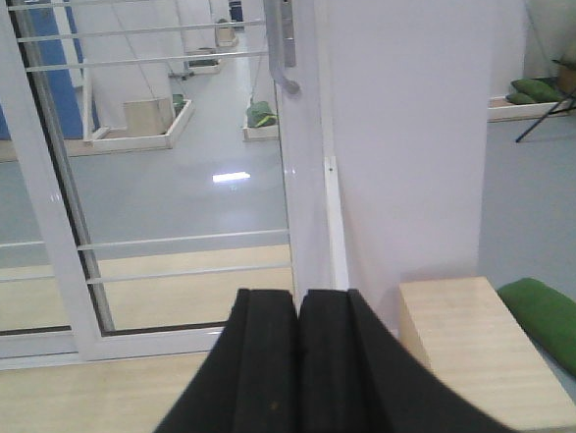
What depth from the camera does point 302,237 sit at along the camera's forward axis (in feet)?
4.361

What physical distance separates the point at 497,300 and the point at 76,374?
1174 millimetres

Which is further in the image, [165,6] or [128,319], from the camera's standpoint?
[128,319]

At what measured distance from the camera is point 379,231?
1314 millimetres

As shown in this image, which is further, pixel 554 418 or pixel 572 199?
pixel 572 199

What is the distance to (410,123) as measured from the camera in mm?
1198

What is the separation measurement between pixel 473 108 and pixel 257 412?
4.053 ft

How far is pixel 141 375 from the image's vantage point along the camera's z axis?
1.403 meters

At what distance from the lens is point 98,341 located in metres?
1.456

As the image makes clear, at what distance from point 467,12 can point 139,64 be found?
2.543 ft

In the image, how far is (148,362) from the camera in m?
1.447

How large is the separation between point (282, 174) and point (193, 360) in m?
0.610

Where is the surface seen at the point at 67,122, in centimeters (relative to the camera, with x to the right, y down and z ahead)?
(-55.0, -23.6, 122.4)

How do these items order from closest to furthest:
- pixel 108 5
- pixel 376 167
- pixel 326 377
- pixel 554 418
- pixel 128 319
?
pixel 326 377 → pixel 554 418 → pixel 108 5 → pixel 376 167 → pixel 128 319

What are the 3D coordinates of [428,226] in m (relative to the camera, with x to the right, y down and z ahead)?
(0.379, 0.026, 1.311)

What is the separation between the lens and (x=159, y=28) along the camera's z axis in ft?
3.651

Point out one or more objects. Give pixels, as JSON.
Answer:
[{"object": "door", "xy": [181, 124]}]

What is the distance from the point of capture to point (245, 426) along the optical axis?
3.00 inches
